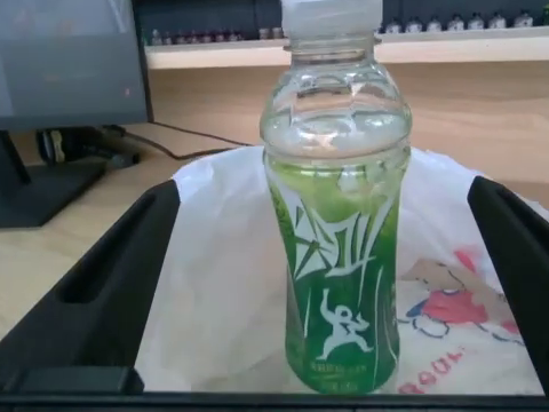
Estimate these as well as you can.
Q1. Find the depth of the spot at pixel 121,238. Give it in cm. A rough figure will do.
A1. 10

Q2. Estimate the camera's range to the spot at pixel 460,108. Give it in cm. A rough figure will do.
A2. 44

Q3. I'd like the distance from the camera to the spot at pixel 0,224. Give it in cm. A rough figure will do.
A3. 46

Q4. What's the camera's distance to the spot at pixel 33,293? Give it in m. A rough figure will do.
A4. 0.36

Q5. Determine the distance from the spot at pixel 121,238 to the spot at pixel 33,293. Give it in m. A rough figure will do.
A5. 0.33

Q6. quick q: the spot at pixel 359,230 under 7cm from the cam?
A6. no

